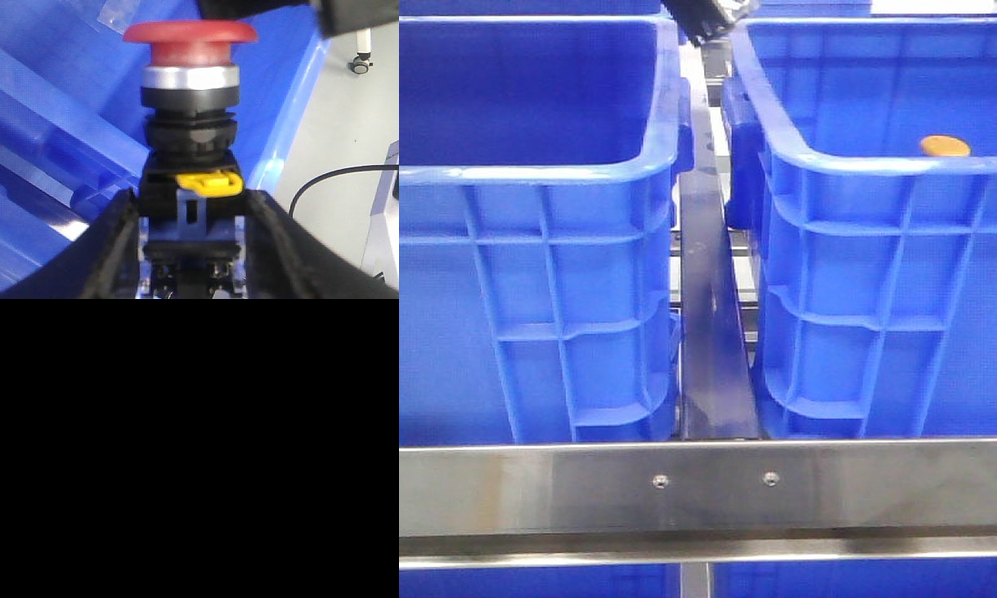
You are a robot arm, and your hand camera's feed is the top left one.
please estimate depth for the red button at (190, 39)
(Unit: inches) Number only.
Answer: 3.8
Quick check: how far is pixel (203, 17) from the red button at (190, 39) in inches? Number only.
Answer: 4.5
Report the depth value at pixel (55, 76). (Unit: inches) Number only.
Answer: 13.2
Identify whichever of pixel (131, 33) and pixel (326, 125) lies farther from the camera.
Answer: pixel (326, 125)
Guess how far pixel (294, 8) is from the lens. (Unit: inches) Number only.
Answer: 13.5
Depth estimate for pixel (165, 56), please. (Unit: inches) Number only.
Answer: 4.0
quick q: pixel (203, 17) farther from cam than pixel (167, 235)? Reply YES or NO.
Answer: YES
